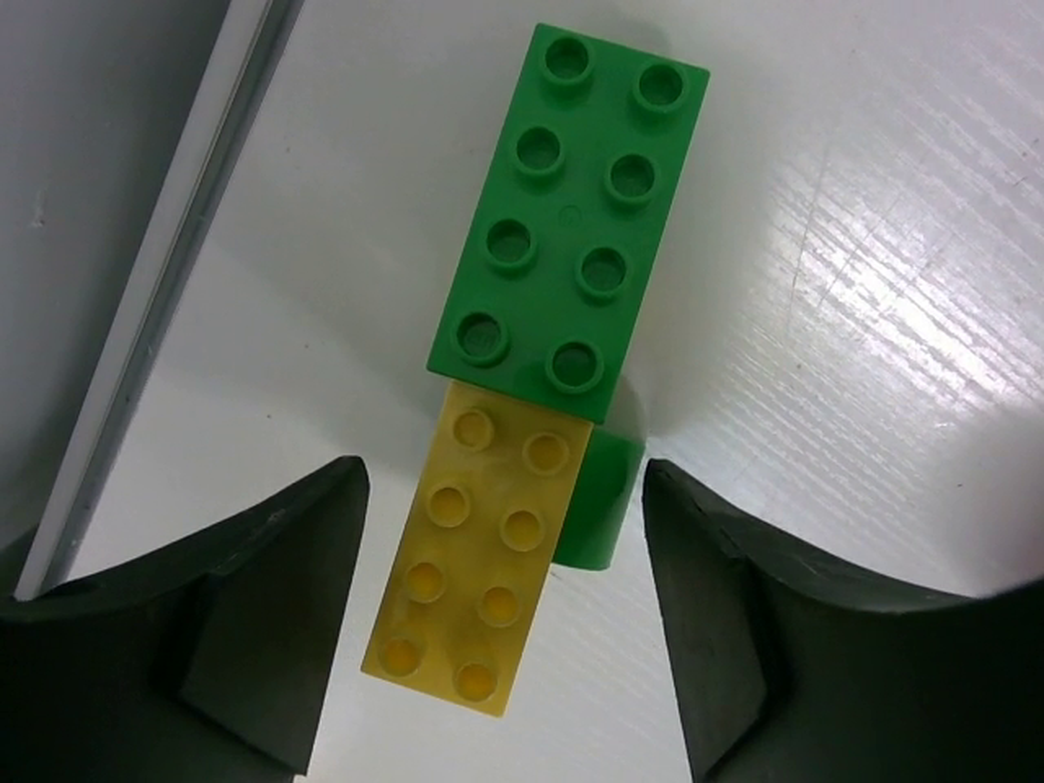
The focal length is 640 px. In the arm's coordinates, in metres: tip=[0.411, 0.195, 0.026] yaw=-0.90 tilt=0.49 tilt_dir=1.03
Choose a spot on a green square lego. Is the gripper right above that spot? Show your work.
Green square lego: pixel (584, 170)
Where the gripper would land: (501, 469)
Gap right in the picture ≈ 0.020 m
Gap up in the picture ≈ 0.068 m
Picture right, in the arm's axes = (cos(yaw), sin(yaw)) = (cos(-0.90), sin(-0.90)) = (0.622, -0.783)
Picture up, in the arm's axes = (-sin(yaw), cos(yaw)) = (0.783, 0.622)
Move = gap right · picture right + gap up · picture up = 0.020 · (0.622, -0.783) + 0.068 · (0.783, 0.622) = (0.066, 0.027) m
Target = tip + move = (0.411, 0.195) + (0.066, 0.027) = (0.477, 0.222) m
Distance to move = √(0.066² + 0.027²) = 0.071 m
Lined up (within 0.02 m)? 0.071 ≥ 0.02, so no
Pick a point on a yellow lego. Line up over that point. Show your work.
Yellow lego: pixel (495, 488)
Where the gripper would land: (501, 469)
Gap right in the picture ≈ 0.004 m
Gap up in the picture ≈ 0.010 m (measured in the arm's xy plane; from this camera angle, the point appears below the landing spot)
Picture right, in the arm's axes = (cos(yaw), sin(yaw)) = (cos(-0.90), sin(-0.90)) = (0.622, -0.783)
Picture up, in the arm's axes = (-sin(yaw), cos(yaw)) = (0.783, 0.622)
Move = gap right · picture right + gap up · picture up = 0.004 · (0.622, -0.783) + 0.010 · (0.783, 0.622) = (0.010, 0.003) m
Target = tip + move = (0.411, 0.195) + (0.010, 0.003) = (0.421, 0.198) m
Distance to move = √(0.010² + 0.003²) = 0.010 m
Lined up before moving (within 0.02 m)? 0.010 < 0.02, so yes
